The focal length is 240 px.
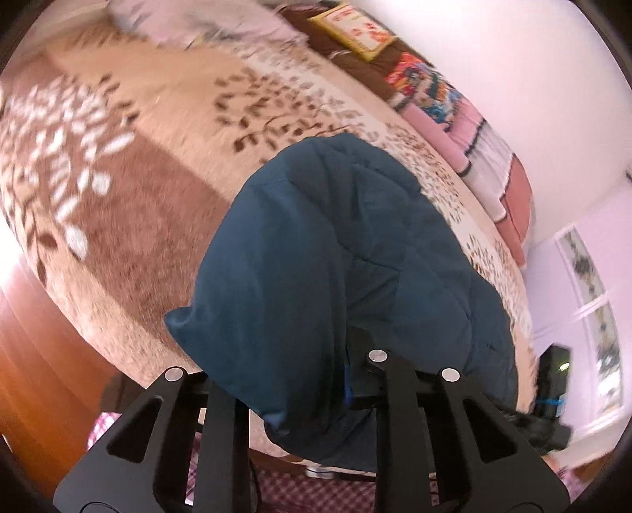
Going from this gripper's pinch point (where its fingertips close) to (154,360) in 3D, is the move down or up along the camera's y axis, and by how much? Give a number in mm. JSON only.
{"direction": "down", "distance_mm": 41}

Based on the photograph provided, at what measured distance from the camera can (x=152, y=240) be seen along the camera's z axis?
0.16 metres

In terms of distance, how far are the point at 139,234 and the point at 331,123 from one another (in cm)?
37.7

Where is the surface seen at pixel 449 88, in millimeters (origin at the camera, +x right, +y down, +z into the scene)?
(672, -805, 831)

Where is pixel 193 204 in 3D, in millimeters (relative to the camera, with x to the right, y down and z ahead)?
(-104, -42, 191)

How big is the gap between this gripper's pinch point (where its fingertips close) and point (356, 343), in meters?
0.04

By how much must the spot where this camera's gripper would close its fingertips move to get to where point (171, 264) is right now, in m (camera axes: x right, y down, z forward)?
(-0.108, -0.025, 0.033)

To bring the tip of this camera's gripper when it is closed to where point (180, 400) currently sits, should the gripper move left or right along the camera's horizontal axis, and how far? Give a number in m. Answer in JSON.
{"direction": "left", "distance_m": 0.040}

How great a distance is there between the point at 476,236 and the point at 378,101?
57.1 centimetres

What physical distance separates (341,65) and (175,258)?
37.82 inches

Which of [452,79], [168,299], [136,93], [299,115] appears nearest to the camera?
[168,299]

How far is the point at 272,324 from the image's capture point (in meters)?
0.08

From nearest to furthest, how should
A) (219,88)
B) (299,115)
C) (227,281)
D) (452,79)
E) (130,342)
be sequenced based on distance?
(227,281)
(130,342)
(219,88)
(299,115)
(452,79)

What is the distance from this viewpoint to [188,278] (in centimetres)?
16.7

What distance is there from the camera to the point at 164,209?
6.91 inches

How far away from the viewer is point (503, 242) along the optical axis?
0.94 m

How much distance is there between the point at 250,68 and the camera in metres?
0.37

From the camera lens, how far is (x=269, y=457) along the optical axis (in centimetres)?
14.2

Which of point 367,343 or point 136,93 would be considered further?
point 136,93

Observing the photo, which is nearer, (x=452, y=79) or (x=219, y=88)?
(x=219, y=88)

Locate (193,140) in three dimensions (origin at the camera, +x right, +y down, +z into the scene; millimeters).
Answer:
(-128, -121, 218)

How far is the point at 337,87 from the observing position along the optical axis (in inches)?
22.30

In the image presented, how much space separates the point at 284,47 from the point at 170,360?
0.85m

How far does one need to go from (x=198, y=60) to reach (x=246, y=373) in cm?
49.4

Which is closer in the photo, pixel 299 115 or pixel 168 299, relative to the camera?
pixel 168 299

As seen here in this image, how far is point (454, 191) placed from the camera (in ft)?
2.20
